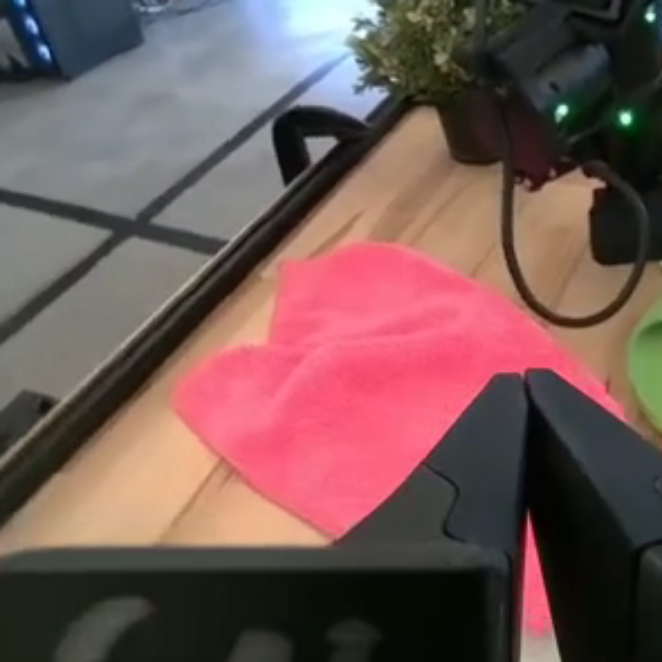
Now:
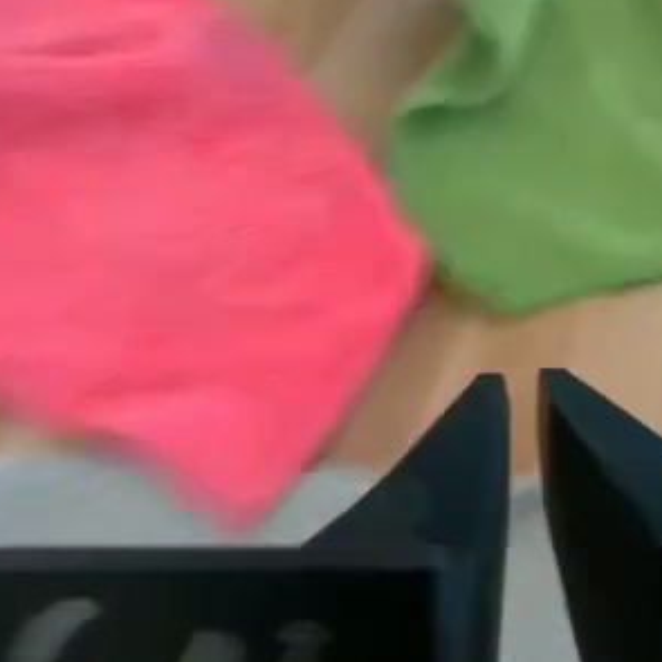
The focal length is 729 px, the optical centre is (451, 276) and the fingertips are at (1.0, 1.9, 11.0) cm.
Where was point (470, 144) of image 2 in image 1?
out of view
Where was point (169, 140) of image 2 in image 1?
[465, 380]
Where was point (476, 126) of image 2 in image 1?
out of view
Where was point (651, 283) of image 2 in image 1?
out of view
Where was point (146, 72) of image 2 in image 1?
[448, 339]
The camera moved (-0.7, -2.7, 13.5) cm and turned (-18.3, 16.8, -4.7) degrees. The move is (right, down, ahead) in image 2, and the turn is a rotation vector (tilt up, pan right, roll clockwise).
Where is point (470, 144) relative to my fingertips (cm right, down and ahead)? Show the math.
Same point in image 1: out of view, so can't triangulate
Estimated depth ≈ 34.2 cm
Right of the camera = (x - centre x) × depth / focal length = (470 - 451) × 34.2 / 729 = 0.9 cm
Down from the camera = (y - centre y) × depth / focal length = (144 - 276) × 34.2 / 729 = -6.2 cm
From the fingertips = (right, down, depth) - fingertips = (0.9, -6.2, 34.2) - (1.0, 1.9, 11.0) = (-0.1, -8.1, 23.2) cm
Is that point where the fingertips would close? no
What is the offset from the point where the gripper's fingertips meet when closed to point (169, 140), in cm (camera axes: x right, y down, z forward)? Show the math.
Same point in image 1: (465, 380)
Lens distortion: small
Without the rotation = (465, 380) rotated by (18.3, -16.8, 4.7) degrees = (245, 135)
Shift in x = 245 - 169 = 76 px
Pixels from centre = 245 - 451 = -206 px
Depth = (focal length × move right - pixels from centre × move ahead) / shift = (729 × (-0.7) - (-206) × 13.5) / 76 = (-510.3 - (-2781)) / 76 = 2270.7 / 76 = 29.9 cm
Right of the camera = (x - centre x) × depth / focal length = (169 - 451) × 29.9 / 729 = -11.6 cm
Down from the camera = (y - centre y) × depth / focal length = (140 - 276) × 29.9 / 729 = -5.6 cm
From the fingertips = (right, down, depth) - fingertips = (-11.6, -5.6, 29.9) - (1.0, 1.9, 11.0) = (-12.6, -7.5, 18.9) cm
Is that point where the fingertips would close? no
